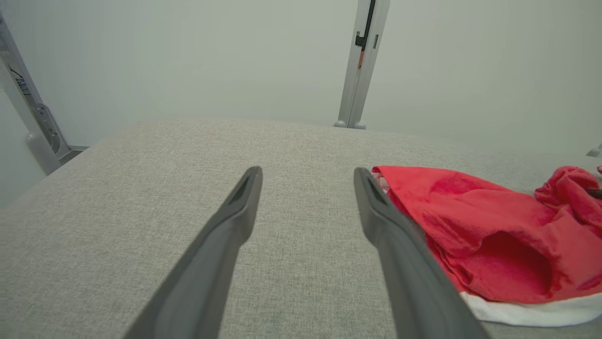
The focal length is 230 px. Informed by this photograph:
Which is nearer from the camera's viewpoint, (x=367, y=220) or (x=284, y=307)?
(x=367, y=220)

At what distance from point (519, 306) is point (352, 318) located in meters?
0.139

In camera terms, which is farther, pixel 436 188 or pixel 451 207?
pixel 436 188

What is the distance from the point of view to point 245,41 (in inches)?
25.11

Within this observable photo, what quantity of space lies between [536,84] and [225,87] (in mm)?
966

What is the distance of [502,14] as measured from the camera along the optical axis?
0.579 metres

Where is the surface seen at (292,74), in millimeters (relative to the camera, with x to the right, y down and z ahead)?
(-24, -260, 688)

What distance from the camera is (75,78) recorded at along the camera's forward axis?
0.692 meters

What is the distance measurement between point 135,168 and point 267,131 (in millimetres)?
196

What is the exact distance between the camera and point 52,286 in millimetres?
164

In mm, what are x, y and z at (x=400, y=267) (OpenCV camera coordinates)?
(27, 29, 62)

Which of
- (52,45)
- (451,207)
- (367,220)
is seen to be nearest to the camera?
(367,220)

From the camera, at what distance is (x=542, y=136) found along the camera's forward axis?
78.0cm

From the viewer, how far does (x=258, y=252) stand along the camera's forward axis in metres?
0.202

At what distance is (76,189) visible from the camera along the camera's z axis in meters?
0.251

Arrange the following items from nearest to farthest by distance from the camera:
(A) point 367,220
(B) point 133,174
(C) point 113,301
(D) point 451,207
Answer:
(A) point 367,220 < (C) point 113,301 < (D) point 451,207 < (B) point 133,174

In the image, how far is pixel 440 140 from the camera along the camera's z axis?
1.408 feet

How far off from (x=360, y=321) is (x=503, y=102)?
87.7 centimetres

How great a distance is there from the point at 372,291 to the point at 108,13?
87.1 cm

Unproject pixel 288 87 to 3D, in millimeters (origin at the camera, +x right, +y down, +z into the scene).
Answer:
(-38, -229, 709)

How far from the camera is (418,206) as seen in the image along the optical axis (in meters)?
0.214

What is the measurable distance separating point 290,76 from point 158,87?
418 millimetres

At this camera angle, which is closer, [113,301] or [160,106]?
[113,301]
